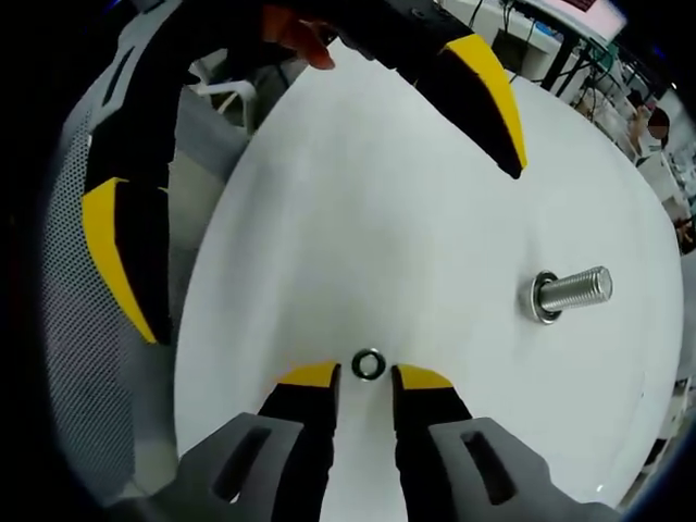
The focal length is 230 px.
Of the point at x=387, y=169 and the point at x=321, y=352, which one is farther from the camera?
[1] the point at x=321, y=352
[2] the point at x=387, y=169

[2] the point at x=387, y=169

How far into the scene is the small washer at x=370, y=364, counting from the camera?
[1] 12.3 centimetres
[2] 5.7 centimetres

[1] 12.3 centimetres

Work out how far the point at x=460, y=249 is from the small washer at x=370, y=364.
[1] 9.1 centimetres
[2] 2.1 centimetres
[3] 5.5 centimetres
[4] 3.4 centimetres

[1] 9.1 centimetres

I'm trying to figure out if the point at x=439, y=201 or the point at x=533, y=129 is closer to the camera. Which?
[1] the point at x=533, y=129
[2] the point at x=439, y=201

[2] the point at x=439, y=201

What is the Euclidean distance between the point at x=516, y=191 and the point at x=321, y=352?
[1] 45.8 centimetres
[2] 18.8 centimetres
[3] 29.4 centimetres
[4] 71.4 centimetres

[2] 18.8 centimetres

